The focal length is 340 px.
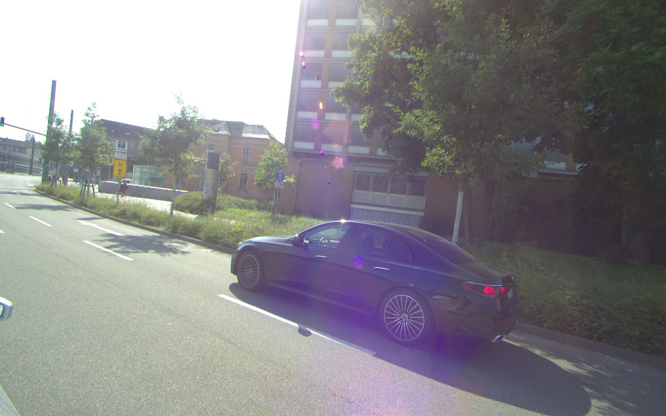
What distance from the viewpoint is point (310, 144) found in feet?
136

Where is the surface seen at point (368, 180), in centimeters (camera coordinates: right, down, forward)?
(270, -282, 2750)

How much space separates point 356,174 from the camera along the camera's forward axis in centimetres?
2781

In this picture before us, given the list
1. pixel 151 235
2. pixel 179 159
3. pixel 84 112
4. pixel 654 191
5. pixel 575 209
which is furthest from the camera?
pixel 575 209

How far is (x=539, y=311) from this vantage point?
582 cm

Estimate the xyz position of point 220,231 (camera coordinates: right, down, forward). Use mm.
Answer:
(-3746, 440, 11203)

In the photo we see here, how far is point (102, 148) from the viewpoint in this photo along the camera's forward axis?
21166mm

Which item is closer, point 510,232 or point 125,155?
point 125,155

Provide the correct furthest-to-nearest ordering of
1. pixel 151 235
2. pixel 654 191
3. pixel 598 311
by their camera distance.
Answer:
pixel 654 191, pixel 151 235, pixel 598 311

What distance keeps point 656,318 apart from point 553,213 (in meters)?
21.1

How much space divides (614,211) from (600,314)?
19.2m

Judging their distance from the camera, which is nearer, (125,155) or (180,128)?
(180,128)

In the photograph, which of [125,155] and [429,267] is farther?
[125,155]

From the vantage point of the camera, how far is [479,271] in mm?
3987

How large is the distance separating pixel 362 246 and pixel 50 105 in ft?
115

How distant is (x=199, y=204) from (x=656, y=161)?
2235 centimetres

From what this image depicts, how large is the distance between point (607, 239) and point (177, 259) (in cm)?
2278

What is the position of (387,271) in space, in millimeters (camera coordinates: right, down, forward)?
(701, 686, 4489)

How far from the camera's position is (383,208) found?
26980mm

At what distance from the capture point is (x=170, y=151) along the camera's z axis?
13.1 meters

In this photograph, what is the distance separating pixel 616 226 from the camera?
18911mm

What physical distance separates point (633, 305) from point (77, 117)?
2685cm

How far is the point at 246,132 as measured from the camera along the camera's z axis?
57824mm
